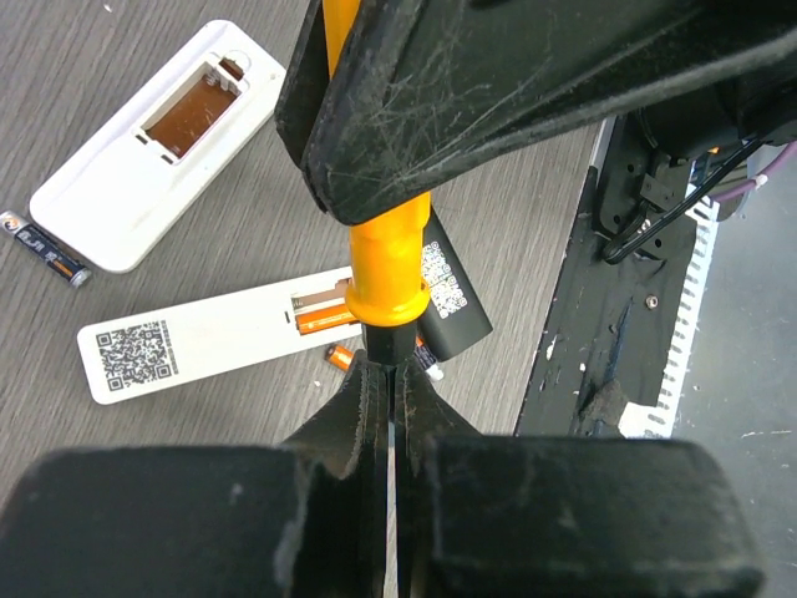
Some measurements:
Which side should I shove the white casing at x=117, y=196 from, right or left, so it slides out of the frame across the more distant side edge?
Left.

If objects in the photo were listed from top to bottom, which of the orange battery at x=333, y=317 or the white casing would come later?
The orange battery.

If y grows downward from the top of the photo, does the orange battery at x=333, y=317 have a bigger y than the white casing?
Yes.

Would cropping away the right half of this picture keep the white casing in view?
Yes.

